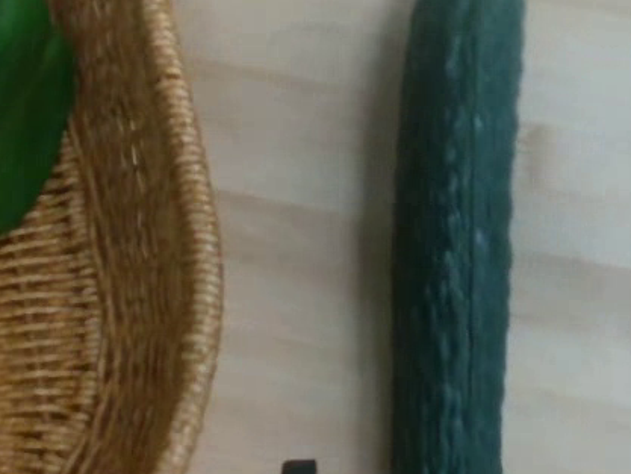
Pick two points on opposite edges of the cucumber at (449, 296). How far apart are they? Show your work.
Actual size ≈ 3.7 cm
Edges: (393, 295), (508, 298)
Size in the image = √((508 - 393)² + (298 - 295)²) = 115 px
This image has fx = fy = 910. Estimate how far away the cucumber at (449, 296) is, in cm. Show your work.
Depth = focal length · actual size / size in the image = 910 · 3.7 / 115 = 29.3 cm
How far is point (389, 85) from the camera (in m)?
0.335
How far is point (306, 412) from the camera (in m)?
0.308
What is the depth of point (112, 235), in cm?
30.8
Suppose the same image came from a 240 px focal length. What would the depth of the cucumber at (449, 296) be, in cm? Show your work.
Depth = focal length · actual size / size in the image = 240 · 3.7 / 115 = 7.7 cm
